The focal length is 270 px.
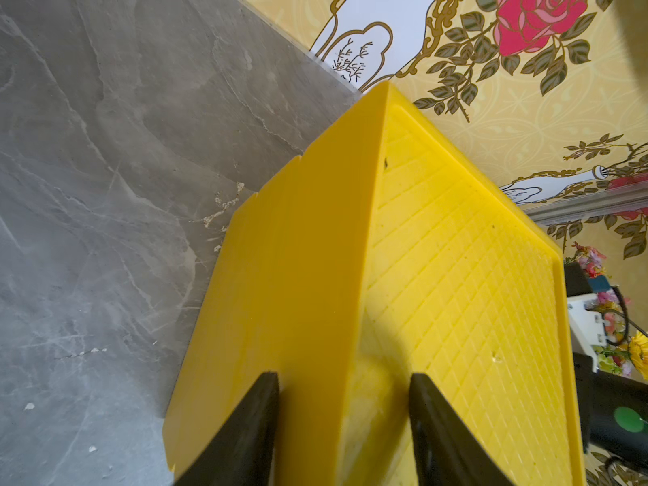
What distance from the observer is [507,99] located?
1.385ft

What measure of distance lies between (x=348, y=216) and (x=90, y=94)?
0.896ft

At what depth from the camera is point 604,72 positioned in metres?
0.358

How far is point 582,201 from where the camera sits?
62.6cm

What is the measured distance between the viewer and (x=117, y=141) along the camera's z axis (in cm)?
24.2

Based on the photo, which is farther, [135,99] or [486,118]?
[486,118]

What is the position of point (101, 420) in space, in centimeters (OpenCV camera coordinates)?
(-16.4, 12.3, 21.2)

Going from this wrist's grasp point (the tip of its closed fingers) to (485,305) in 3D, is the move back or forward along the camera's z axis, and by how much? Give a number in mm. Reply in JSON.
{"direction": "forward", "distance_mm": 33}

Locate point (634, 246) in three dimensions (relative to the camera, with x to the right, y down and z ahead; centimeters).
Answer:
(68.4, 0.7, 55.8)

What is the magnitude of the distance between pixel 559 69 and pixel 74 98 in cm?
57.1

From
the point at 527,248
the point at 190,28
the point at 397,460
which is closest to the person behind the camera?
the point at 397,460

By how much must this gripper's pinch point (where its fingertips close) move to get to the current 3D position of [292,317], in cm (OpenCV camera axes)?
(-1.7, -2.3, 0.4)

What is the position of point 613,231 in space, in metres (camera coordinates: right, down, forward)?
(0.674, -0.026, 0.593)

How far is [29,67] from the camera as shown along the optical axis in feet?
0.716

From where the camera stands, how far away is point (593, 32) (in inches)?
12.47

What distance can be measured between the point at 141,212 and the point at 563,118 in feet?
2.048

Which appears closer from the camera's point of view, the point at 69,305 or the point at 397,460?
the point at 397,460

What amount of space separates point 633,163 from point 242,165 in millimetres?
737

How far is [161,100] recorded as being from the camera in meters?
0.267

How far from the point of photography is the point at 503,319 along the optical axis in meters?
0.136

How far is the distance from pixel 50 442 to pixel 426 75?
551mm

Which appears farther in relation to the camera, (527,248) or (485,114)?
(485,114)

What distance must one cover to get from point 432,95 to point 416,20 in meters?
0.122

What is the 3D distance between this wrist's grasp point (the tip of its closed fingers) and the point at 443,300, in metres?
0.054

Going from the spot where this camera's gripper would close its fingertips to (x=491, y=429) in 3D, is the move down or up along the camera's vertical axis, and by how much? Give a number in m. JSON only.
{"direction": "down", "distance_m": 0.025}

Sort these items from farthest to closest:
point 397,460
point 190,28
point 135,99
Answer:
point 190,28 > point 135,99 > point 397,460

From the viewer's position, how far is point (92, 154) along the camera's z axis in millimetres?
232
